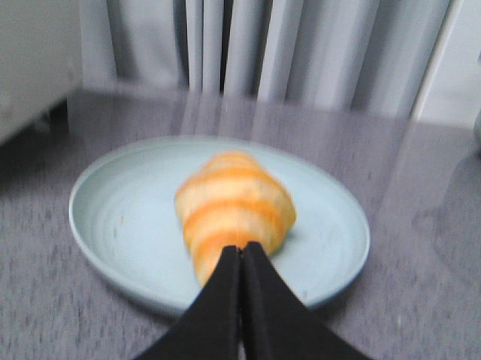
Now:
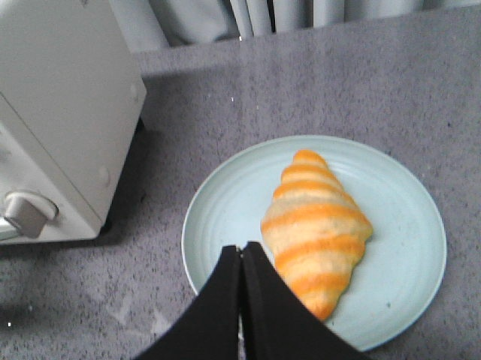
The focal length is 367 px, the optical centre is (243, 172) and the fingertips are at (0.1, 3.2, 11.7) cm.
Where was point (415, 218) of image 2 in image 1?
[338, 227]
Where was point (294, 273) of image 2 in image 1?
[205, 229]
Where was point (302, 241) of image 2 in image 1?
[221, 199]
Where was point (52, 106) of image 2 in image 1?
out of view
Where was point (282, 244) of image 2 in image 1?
[198, 202]
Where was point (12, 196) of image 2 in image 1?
out of view
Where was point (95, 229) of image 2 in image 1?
out of view
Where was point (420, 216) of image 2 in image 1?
[344, 225]
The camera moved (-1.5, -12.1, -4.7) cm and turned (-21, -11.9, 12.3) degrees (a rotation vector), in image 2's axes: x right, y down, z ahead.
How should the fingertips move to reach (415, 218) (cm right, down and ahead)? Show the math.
Same point in image 1: (338, 227)
Lens distortion: small
Corrected for the turn = (338, 227) rotated by (21, 11.9, -12.3) degrees = (425, 57)
Shift in y = 57 − 218 = -161 px
Pixels from centre = 57 − 172 = -115 px
Depth = (focal length × move down − pixels from centre × move ahead) / shift = (367 × (-12.1) − (-115) × (-4.7)) / (-161) = (-4440.7 − 540.5) / (-161) = -4981.2 / (-161) = 30.9 cm
Right of the camera ≈ 14.3 cm
Down from the camera ≈ 3.9 cm
From the fingertips = (right, down, depth) − fingertips = (14.3, 3.9, 30.9) − (0.1, 3.2, 11.7) = (14.2, 0.7, 19.2) cm
Between the fingers? no
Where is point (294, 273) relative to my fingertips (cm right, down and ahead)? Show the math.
Same point in image 1: (205, 229)
Lens distortion: small
Corrected for the turn = (205, 229) rotated by (21, 11.9, -12.3) degrees = (280, 92)
Shift in y = 92 − 273 = -181 px
Pixels from centre = 92 − 172 = -80 px
Depth = (focal length × move down − pixels from centre × move ahead) / shift = (367 × (-12.1) − (-80) × (-4.7)) / (-181) = (-4440.7 − 376) / (-181) = -4816.7 / (-181) = 26.6 cm
Right of the camera = (x − centre x) × depth / focal length = (294 − 243) × 26.6 / 367 = 3.7 cm
Down from the camera = (y − centre y) × depth / focal length = (273 − 172) × 26.6 / 367 = 7.3 cm
From the fingertips = (right, down, depth) − fingertips = (3.7, 7.3, 26.6) − (0.1, 3.2, 11.7) = (3.6, 4.1, 14.9) cm
Between the fingers? no
